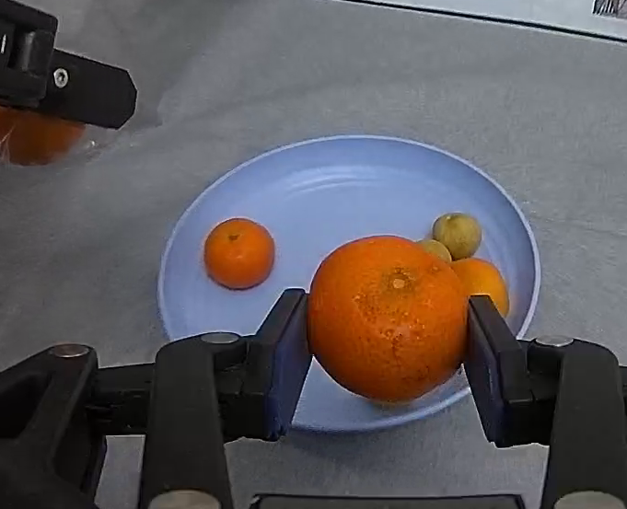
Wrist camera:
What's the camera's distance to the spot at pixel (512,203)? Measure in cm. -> around 36.4 cm
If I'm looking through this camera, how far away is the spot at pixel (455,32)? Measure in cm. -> around 52.9 cm
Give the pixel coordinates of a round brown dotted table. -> I can't spot any round brown dotted table.
